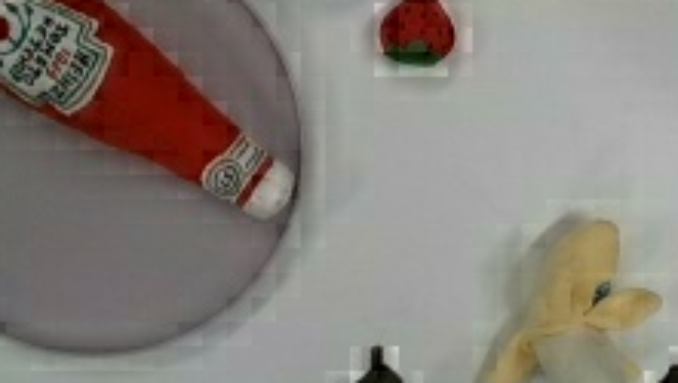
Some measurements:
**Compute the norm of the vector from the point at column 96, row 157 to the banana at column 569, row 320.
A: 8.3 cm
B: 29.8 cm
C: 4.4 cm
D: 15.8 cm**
B

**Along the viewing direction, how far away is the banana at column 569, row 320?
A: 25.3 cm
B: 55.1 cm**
B

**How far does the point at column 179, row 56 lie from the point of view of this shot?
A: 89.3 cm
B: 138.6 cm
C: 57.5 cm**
C

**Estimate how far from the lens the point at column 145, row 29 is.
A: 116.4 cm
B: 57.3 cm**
B

